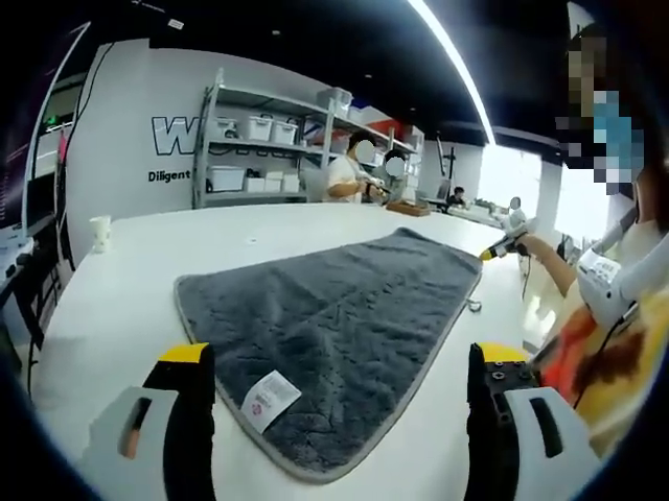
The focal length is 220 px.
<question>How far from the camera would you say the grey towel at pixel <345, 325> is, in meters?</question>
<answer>0.26</answer>
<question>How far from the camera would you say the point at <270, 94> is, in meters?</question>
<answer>1.87</answer>
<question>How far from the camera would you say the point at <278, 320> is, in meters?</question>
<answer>0.25</answer>
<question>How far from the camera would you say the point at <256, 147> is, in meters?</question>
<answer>2.53</answer>
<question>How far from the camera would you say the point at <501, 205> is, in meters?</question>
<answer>4.38</answer>
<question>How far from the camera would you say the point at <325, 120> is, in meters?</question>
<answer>2.77</answer>
